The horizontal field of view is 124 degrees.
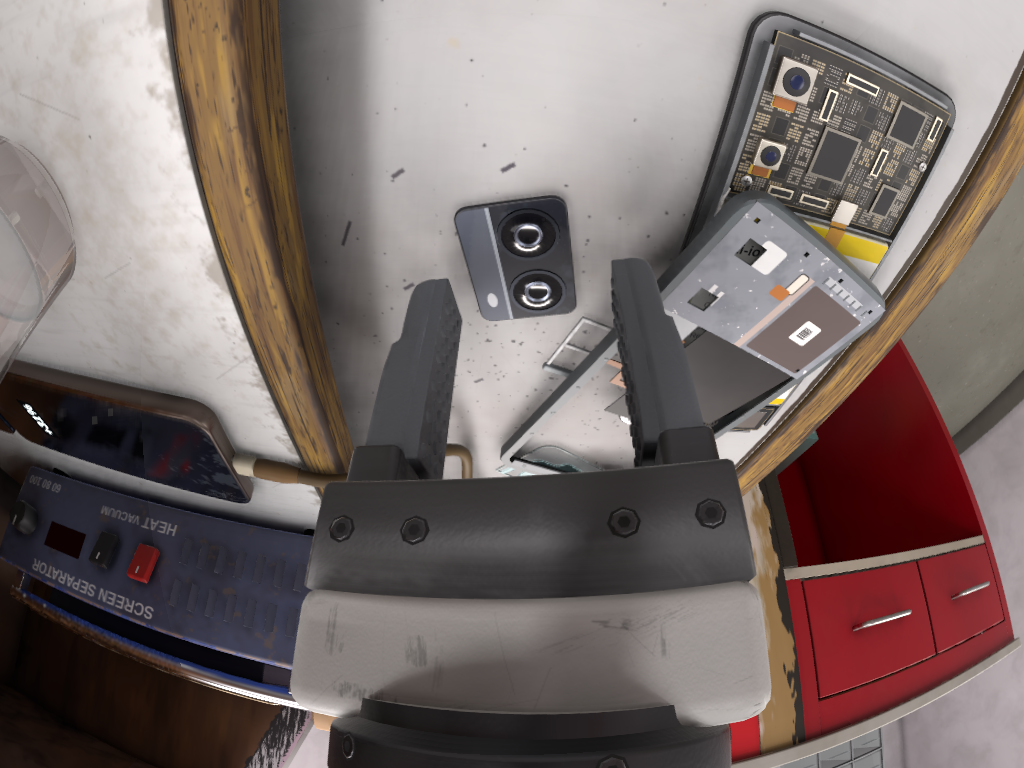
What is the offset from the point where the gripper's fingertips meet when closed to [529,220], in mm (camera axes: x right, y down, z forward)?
(-1, -18, -6)

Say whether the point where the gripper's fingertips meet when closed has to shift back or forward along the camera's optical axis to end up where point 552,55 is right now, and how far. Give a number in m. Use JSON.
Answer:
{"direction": "back", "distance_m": 0.040}

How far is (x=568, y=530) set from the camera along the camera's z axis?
0.065 m

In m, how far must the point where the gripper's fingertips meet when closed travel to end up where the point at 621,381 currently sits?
0.053

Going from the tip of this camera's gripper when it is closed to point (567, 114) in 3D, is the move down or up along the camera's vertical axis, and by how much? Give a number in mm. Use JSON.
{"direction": "up", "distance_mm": 39}

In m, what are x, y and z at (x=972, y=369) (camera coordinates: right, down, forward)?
(1.741, -0.055, 1.180)

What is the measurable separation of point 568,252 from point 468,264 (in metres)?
0.029

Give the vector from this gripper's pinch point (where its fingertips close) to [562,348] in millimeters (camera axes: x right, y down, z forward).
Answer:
(12, 13, 36)

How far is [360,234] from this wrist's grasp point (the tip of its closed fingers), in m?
0.053

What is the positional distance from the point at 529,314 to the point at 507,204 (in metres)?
0.041

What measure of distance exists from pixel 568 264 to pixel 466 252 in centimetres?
3.0

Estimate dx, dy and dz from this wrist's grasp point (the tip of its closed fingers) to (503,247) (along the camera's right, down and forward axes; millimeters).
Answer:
(-8, -13, 1)

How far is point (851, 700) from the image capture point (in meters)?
0.443

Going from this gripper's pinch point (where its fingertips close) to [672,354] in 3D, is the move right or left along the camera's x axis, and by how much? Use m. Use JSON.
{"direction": "right", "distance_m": 0.028}

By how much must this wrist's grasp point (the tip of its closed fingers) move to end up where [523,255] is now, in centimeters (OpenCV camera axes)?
(-0.2, -1.1, 0.4)

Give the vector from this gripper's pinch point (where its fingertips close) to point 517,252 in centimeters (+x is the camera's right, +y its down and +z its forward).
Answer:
(-0.4, -1.2, 0.3)

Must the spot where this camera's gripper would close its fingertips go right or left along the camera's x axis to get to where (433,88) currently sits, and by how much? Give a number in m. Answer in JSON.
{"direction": "left", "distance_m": 0.024}

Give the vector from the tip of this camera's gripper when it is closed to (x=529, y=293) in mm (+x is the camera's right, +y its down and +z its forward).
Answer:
(0, -2, 15)

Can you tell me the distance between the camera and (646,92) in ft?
0.306

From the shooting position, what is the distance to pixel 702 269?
4.71 inches
